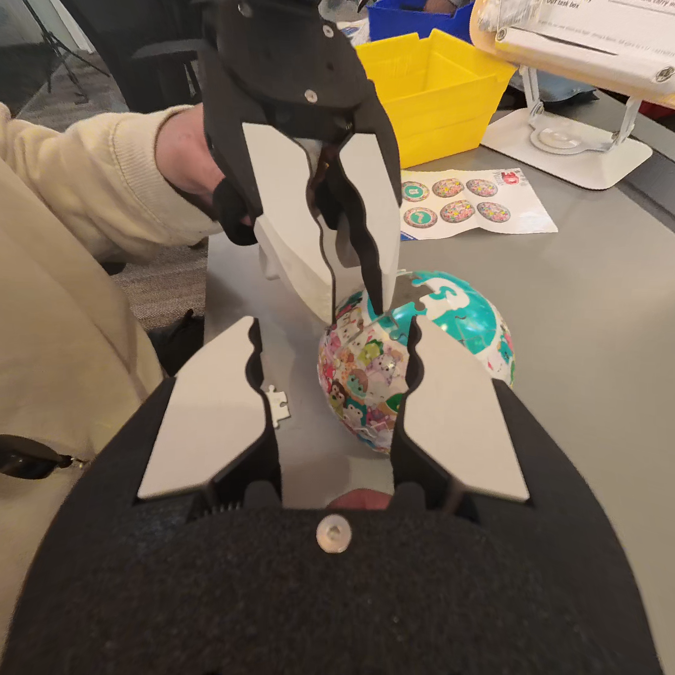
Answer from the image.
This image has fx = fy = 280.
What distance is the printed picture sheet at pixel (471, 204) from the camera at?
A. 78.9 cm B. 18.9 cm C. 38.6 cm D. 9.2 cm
C.
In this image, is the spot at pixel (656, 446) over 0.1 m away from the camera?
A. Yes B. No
A.
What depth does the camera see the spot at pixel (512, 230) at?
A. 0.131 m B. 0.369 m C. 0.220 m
B.
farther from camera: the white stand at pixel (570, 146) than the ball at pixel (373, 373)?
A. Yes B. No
A.
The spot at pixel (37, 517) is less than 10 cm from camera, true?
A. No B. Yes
A.
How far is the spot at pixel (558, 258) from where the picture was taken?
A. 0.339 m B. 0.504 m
A.
